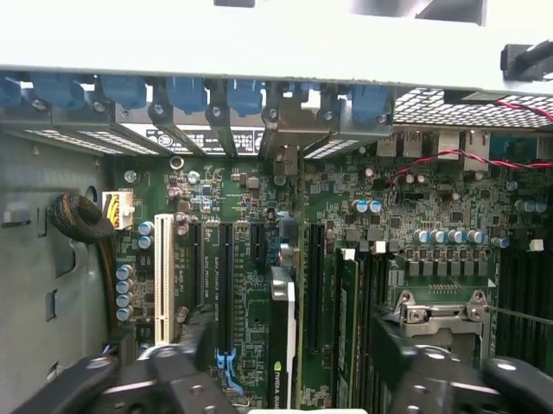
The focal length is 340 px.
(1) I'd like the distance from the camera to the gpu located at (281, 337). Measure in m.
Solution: Close to 0.172m.
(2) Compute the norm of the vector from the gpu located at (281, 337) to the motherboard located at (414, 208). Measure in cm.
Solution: Roughly 13.6cm in a straight line.
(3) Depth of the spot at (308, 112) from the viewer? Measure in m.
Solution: Roughly 0.126m from the viewpoint.
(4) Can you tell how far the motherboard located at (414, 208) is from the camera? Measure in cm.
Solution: Close to 24.2cm.
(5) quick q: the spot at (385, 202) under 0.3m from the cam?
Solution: Yep.
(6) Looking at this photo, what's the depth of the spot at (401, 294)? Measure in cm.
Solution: Looks like 24.3cm.
